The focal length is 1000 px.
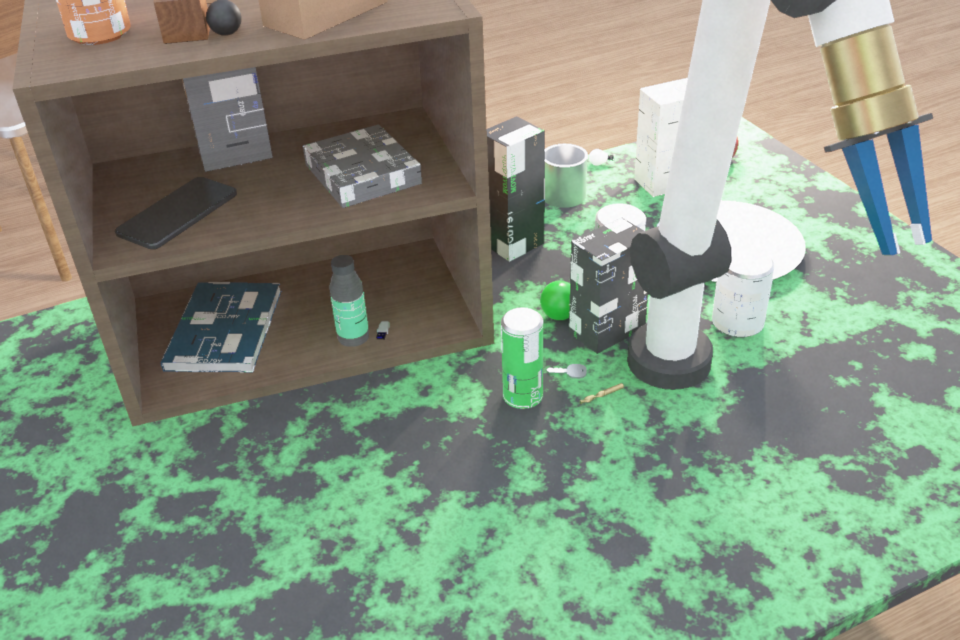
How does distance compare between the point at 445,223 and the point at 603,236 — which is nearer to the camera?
the point at 603,236

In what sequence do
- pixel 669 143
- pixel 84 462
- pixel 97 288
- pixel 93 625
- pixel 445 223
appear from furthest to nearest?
pixel 669 143 → pixel 445 223 → pixel 84 462 → pixel 97 288 → pixel 93 625

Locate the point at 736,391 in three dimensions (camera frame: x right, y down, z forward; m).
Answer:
(0.342, 0.095, 1.329)

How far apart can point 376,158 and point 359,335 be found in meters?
0.257

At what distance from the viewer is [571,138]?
10.521 feet

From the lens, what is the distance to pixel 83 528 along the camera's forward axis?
46.68 inches

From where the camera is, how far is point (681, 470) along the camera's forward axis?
1.223m

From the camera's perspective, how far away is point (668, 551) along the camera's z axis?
1127 millimetres

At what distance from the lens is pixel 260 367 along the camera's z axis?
1.378 metres

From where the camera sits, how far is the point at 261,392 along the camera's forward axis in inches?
53.19

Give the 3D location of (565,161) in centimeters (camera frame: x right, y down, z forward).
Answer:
(14.9, -27.5, 173.0)

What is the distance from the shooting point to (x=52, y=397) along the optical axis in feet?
4.497

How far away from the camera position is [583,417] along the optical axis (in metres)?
1.301

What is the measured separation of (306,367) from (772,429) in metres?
0.626

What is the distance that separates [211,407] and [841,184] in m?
1.119

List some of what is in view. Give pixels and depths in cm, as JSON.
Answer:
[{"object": "phone", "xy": [175, 213], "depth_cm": 124.6}, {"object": "ball", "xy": [556, 300], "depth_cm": 142.5}]

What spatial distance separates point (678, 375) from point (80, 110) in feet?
2.845

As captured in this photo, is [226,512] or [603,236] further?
[603,236]
